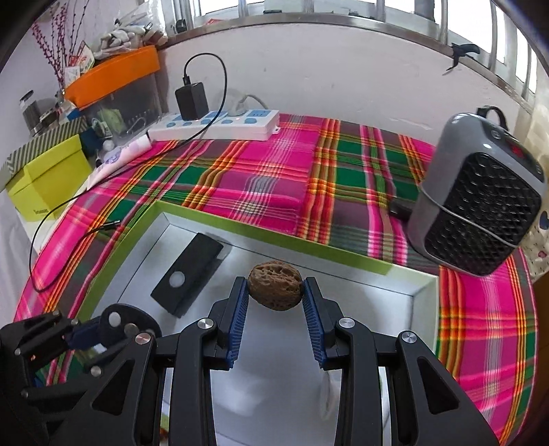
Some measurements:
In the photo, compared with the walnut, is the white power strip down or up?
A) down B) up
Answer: B
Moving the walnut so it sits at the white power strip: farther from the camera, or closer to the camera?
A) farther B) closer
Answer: A
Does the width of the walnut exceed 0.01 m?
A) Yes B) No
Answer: A
